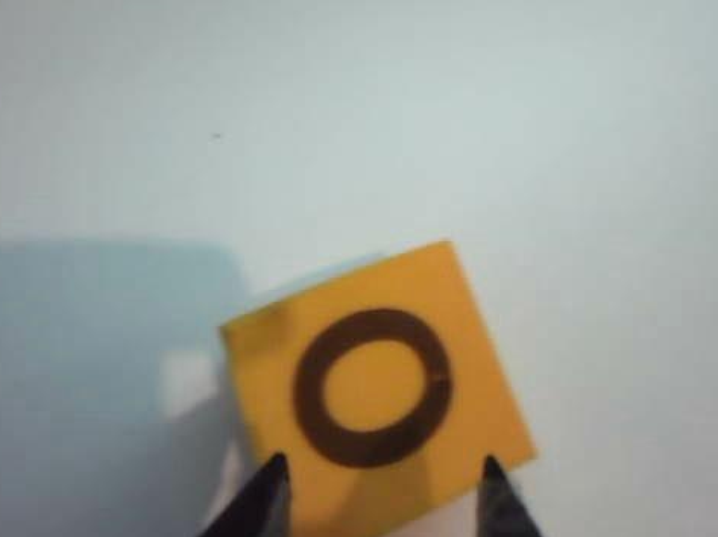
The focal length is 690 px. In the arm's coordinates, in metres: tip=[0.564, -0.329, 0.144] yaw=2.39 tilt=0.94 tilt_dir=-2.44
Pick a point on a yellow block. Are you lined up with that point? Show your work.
Yellow block: at (369, 378)
Spot straight below the gripper: (368, 492)
Offset right in the image ≈ -0.001 m
Offset up in the image ≈ 0.020 m
Image right, in the arm's axes = (cos(yaw), sin(yaw)) = (cos(2.39), sin(2.39)) = (-0.731, 0.683)
Image up, in the arm's axes = (-sin(yaw), cos(yaw)) = (-0.683, -0.731)
Move = offset right * image right + offset up * image up = -0.001 * (-0.731, 0.683) + 0.020 * (-0.683, -0.731) = (-0.013, -0.015) m
New position = tip + move = (0.564, -0.329) + (-0.013, -0.015) = (0.551, -0.344) m
Length of the move = sqrt((-0.013)^2 + (-0.015)^2) = 0.01985 m
Lined up (within 0.02 m)? 0.01985 < 0.02, so yes
